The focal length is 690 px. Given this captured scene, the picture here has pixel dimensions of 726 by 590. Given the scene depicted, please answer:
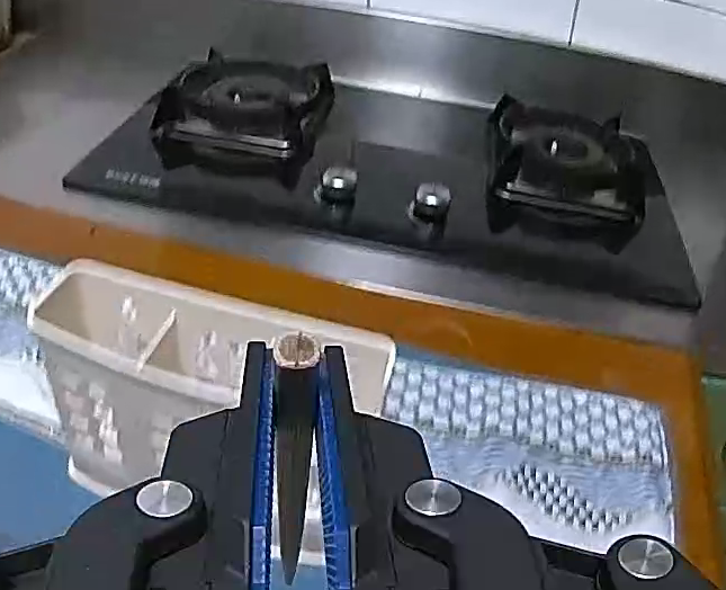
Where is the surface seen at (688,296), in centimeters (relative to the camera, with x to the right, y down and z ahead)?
(36.0, 1.2, 70.9)

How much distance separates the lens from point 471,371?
55.7cm

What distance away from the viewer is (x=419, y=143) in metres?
0.927

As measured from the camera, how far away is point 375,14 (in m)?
1.012

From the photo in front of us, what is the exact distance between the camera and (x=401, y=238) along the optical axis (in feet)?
2.454

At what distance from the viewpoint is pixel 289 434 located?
0.115 m

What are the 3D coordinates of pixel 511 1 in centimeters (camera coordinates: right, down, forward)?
(23.8, -44.1, 98.1)

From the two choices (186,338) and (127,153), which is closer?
(186,338)

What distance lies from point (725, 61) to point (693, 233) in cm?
35.6

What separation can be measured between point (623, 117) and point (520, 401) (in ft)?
2.251

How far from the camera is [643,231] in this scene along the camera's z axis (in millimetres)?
805

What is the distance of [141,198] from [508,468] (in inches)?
19.62

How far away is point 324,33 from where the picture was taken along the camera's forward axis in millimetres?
1042

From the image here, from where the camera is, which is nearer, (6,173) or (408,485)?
(408,485)

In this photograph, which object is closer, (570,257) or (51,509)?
(51,509)

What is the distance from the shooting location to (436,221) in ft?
2.549

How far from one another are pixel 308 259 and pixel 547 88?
0.555 m
